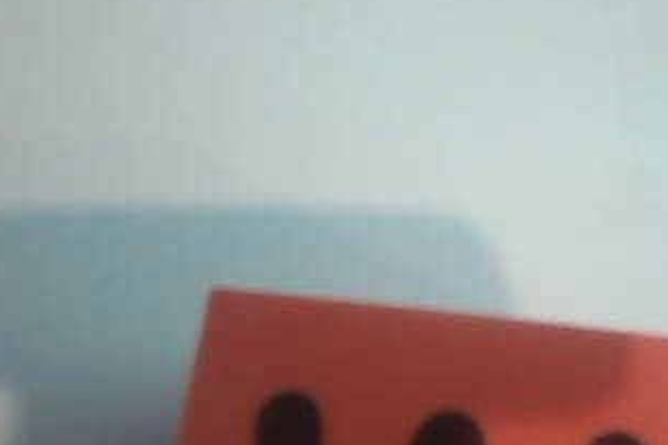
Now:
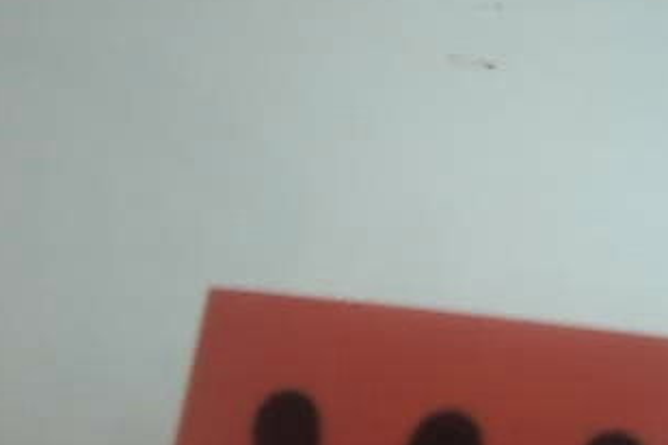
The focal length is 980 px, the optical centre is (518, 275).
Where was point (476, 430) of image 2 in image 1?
moved
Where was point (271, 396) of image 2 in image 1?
moved
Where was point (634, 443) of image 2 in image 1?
moved
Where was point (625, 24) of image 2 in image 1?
out of view
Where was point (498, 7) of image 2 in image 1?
out of view
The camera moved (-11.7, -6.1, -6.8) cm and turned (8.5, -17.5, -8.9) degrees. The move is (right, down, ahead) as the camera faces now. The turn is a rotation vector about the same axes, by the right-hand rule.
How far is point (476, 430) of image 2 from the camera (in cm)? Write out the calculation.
Same point in image 1: it moved, so can't triangulate
Depth ≈ 9.2 cm
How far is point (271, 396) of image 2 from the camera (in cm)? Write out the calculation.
Same point in image 1: it moved, so can't triangulate
Depth ≈ 9.6 cm
